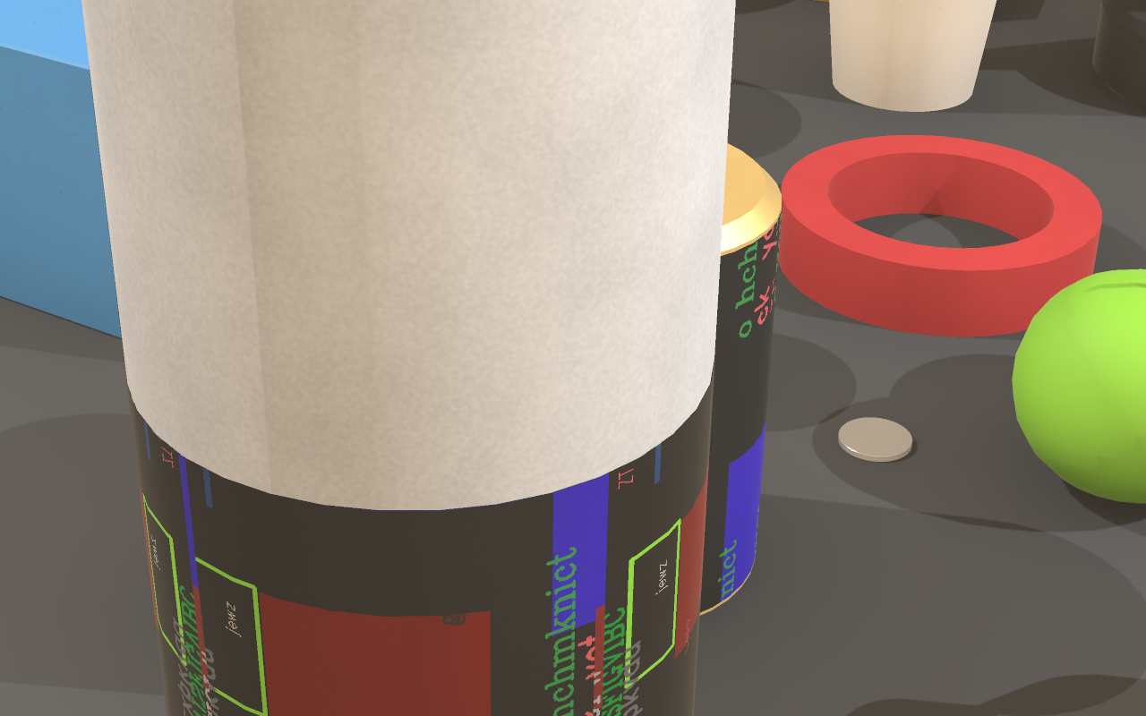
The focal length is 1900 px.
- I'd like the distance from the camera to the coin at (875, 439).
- Around 21.7 in.
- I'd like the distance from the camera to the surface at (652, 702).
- Around 11.4 in.
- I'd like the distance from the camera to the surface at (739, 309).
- Around 17.2 in.
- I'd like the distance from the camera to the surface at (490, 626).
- Around 10.3 in.
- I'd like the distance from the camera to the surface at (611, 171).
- Around 9.3 in.
